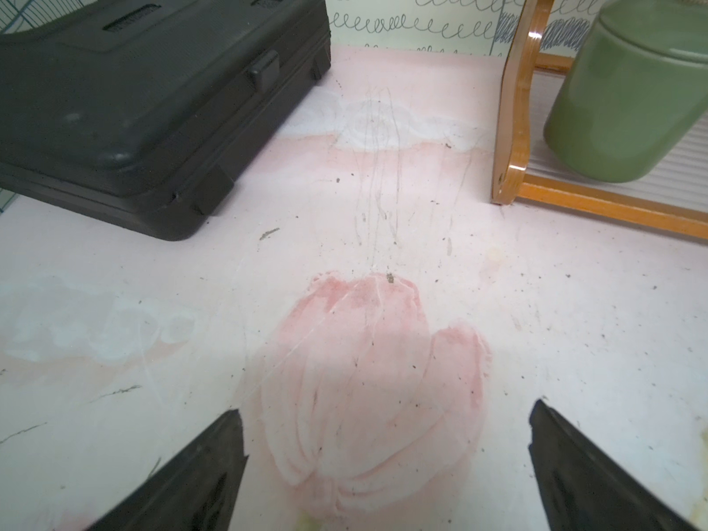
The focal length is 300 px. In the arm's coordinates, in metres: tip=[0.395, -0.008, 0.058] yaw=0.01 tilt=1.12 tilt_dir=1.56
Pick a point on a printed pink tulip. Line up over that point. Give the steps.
Printed pink tulip: pixel (370, 367)
Spot straight below the gripper: (386, 447)
Gap right in the image ≈ -0.009 m
Gap up in the image ≈ 0.032 m
Image right, in the arm's axes = (cos(yaw), sin(yaw)) = (cos(0.01), sin(0.01)) = (1.000, 0.010)
Image up, in the arm's axes = (-sin(yaw), cos(yaw)) = (-0.010, 1.000)
Move = gap right · image right + gap up · image up = -0.009 · (1.000, 0.010) + 0.032 · (-0.010, 1.000) = (-0.009, 0.032) m
Target = tip + move = (0.395, -0.008) + (-0.009, 0.032) = (0.386, 0.024) m
Distance to move = √((-0.009)² + 0.032²) = 0.033 m
Already lined up (within 0.02 m)? 0.033 ≥ 0.02, so no
